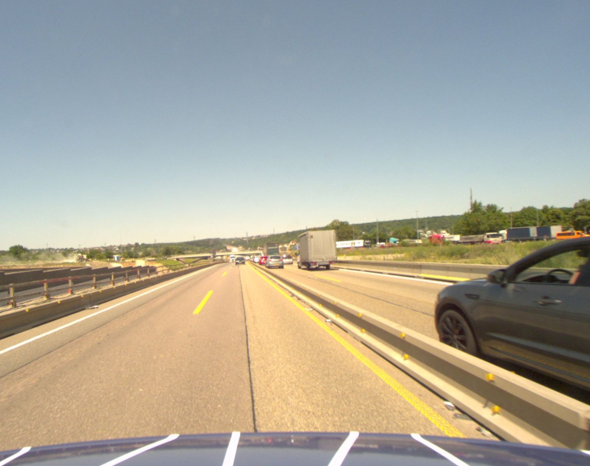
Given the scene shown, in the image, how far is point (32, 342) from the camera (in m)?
6.51

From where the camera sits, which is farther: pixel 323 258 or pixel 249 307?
pixel 323 258

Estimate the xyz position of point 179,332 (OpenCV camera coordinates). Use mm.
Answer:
(-2521, 2171, 7166)

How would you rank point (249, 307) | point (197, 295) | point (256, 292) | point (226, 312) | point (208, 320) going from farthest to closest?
point (256, 292)
point (197, 295)
point (249, 307)
point (226, 312)
point (208, 320)

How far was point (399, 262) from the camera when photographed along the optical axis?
23.2 m

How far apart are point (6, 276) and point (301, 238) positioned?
149 ft

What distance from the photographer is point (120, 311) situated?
33.6 ft

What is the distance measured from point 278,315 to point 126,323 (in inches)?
154

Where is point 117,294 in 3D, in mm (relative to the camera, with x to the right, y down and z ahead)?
(-7491, 2586, 13560)

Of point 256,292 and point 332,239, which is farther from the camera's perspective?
point 332,239

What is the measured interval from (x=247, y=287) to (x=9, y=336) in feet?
37.3

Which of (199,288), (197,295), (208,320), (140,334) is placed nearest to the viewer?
(140,334)

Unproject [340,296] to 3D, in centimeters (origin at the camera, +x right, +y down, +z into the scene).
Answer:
(156, 235, 1307)

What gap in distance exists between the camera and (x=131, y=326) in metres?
7.83

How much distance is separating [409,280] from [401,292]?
488cm

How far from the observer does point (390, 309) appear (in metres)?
10.2

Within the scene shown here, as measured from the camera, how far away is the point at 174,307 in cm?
1057

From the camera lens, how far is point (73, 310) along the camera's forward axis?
9716 millimetres

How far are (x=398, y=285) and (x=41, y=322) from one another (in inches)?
537

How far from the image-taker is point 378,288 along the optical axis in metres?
15.4

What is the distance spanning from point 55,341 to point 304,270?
81.9 feet

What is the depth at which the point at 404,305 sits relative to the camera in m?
11.0

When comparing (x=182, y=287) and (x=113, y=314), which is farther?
(x=182, y=287)
